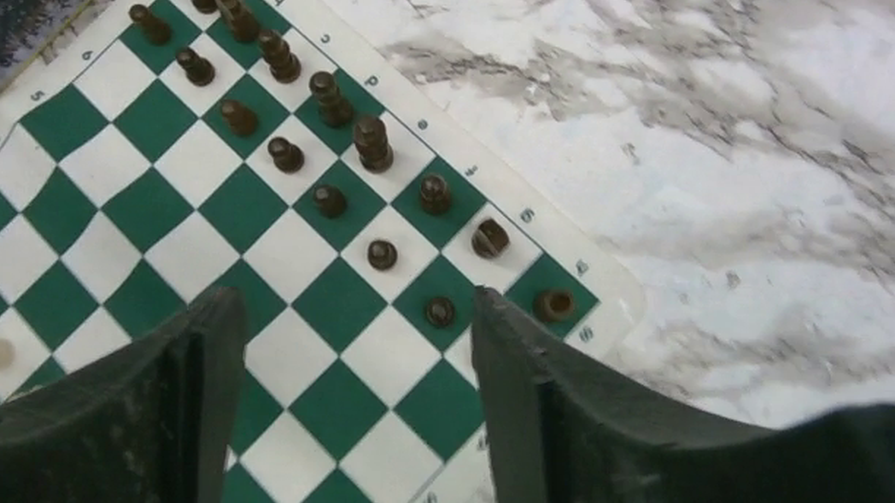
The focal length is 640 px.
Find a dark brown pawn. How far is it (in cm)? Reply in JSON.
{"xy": [157, 32], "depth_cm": 35.7}
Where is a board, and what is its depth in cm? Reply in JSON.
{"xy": [108, 208], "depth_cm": 34.9}
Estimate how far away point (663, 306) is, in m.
0.313
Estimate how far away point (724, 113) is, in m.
0.327
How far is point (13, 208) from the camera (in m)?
0.357
